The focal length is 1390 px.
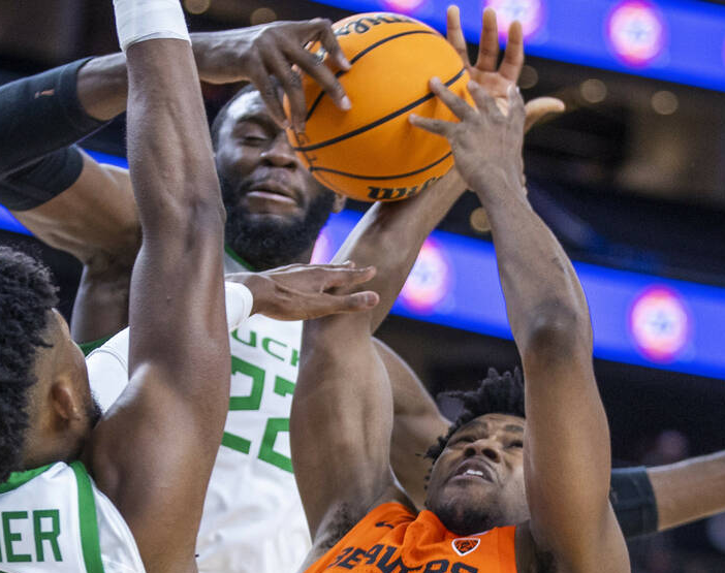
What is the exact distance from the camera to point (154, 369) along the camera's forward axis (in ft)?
7.04

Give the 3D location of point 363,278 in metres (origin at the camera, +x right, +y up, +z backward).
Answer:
(0.00, 0.02, -2.84)

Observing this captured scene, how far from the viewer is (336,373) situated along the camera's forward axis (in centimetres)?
332

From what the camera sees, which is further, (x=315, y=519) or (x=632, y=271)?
(x=632, y=271)

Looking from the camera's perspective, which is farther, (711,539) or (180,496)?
(711,539)

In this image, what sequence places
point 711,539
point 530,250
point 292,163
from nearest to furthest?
point 530,250 → point 292,163 → point 711,539

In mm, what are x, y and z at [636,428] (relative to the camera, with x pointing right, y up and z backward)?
(3720, -1935, -18889)

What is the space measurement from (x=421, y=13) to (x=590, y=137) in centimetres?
629

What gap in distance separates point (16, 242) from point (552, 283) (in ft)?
42.1

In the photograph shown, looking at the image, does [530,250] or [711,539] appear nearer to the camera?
[530,250]

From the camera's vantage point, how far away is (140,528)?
2066mm

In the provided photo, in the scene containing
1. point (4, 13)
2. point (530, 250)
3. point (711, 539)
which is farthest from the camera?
point (4, 13)

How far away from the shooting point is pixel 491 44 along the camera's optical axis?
124 inches

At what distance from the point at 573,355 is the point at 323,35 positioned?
829 mm

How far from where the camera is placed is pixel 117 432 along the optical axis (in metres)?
2.13

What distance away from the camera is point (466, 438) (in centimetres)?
317

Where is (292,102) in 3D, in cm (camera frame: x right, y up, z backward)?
(-14, 38, -288)

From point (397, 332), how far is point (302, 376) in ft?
45.0

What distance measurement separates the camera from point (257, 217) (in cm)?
366

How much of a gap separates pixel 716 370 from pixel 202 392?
49.6 feet

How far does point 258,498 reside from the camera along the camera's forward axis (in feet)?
11.5

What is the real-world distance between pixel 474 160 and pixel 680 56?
1556cm

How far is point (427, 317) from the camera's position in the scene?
606 inches
